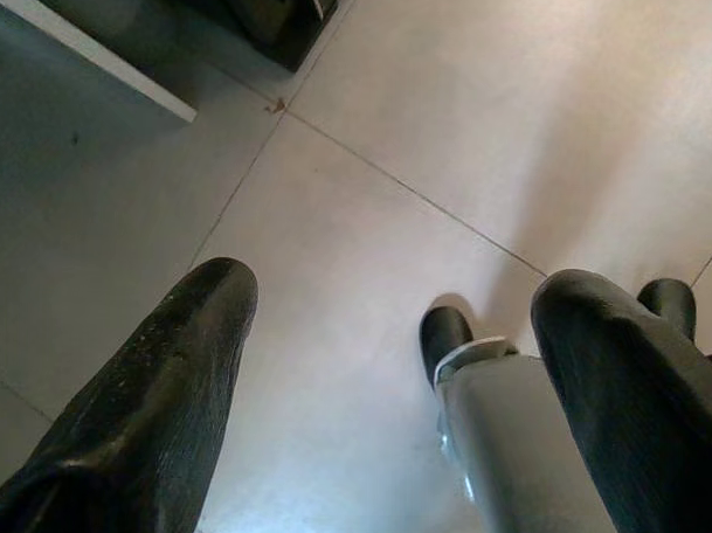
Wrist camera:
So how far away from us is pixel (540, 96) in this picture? 613 mm
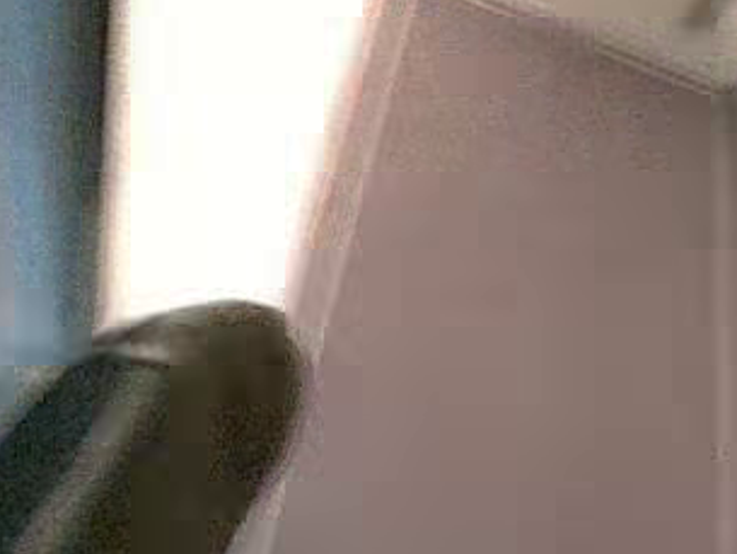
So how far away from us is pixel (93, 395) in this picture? 73 mm
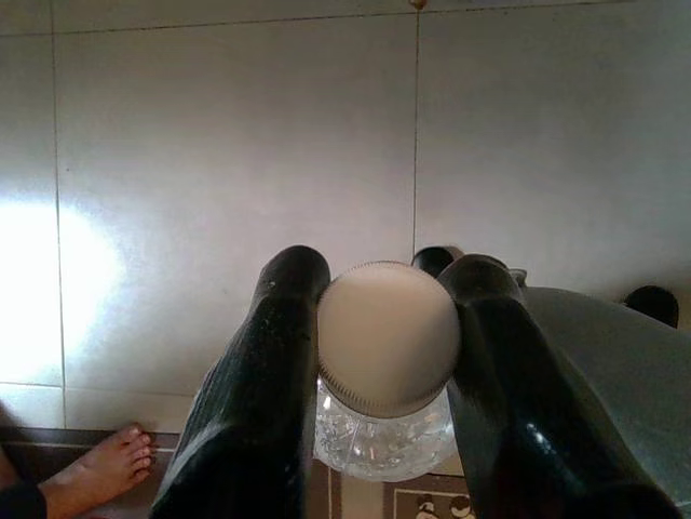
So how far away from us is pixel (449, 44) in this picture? 610 mm
